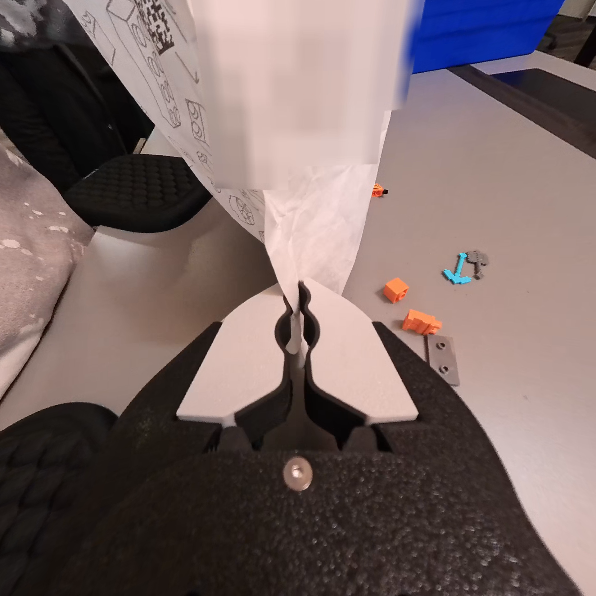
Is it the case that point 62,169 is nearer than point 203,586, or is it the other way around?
point 203,586

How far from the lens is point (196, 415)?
6.4cm

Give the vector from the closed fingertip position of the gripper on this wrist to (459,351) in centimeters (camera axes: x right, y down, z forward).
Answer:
(10.7, 4.4, 2.1)

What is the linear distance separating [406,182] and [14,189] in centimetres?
38.1

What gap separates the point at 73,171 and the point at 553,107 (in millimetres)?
1157

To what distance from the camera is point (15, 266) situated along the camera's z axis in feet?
0.64

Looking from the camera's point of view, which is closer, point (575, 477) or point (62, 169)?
point (575, 477)

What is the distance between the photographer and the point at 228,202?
126mm

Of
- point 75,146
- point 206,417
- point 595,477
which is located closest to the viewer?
point 206,417

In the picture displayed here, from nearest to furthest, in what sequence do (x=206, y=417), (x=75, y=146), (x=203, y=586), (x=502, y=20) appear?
(x=203, y=586) → (x=206, y=417) → (x=502, y=20) → (x=75, y=146)

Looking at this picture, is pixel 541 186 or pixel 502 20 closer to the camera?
pixel 541 186

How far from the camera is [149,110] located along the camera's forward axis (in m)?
0.11

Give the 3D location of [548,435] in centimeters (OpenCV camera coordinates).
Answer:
(13.5, 7.4, 13.5)

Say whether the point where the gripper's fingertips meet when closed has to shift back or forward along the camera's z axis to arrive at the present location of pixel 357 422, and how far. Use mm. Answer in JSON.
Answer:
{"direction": "back", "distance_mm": 80}

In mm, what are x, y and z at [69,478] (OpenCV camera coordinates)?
(-116, 91, 127)

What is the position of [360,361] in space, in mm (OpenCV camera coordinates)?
(20, 20, 79)

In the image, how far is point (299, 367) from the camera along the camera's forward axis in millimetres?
168

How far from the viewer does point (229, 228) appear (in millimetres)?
262

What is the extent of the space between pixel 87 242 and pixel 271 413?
12.10 inches

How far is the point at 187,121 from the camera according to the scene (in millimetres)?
101

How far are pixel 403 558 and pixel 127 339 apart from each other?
0.21 meters

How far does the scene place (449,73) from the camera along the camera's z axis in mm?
477

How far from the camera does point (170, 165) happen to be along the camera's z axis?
1.024 ft

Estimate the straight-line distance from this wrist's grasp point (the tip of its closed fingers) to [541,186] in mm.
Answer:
294

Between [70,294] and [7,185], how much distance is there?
0.10 metres

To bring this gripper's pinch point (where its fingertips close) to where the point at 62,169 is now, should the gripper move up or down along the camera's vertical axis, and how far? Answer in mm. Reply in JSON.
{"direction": "up", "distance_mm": 383}

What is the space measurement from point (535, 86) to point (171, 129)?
0.59 meters
